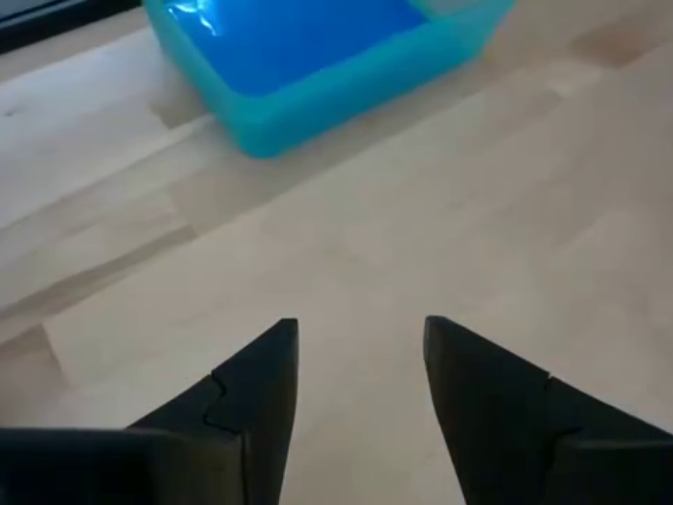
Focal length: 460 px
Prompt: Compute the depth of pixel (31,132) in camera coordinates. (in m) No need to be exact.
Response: It's 0.33 meters away.

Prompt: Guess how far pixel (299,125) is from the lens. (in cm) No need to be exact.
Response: Depth: 33 centimeters.

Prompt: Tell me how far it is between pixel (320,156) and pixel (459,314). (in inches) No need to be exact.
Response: Roughly 6 inches.

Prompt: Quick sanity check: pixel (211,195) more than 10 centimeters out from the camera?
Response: Yep.

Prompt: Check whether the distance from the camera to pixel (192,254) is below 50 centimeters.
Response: Yep.

